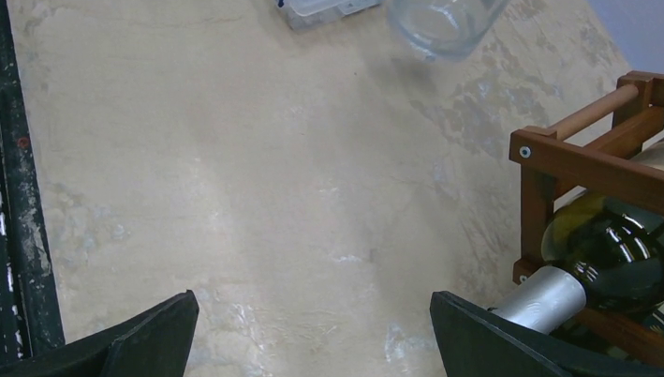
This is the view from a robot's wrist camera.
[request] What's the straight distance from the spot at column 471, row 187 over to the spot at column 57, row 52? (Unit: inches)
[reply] 16.8 inches
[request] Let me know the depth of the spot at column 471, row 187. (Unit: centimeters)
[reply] 42.5 centimeters
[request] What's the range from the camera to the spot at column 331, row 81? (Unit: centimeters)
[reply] 43.6 centimeters
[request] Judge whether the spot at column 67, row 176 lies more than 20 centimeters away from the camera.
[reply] yes
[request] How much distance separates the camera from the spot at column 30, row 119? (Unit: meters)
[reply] 0.349 meters
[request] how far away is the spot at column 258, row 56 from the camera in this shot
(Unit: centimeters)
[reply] 42.6 centimeters
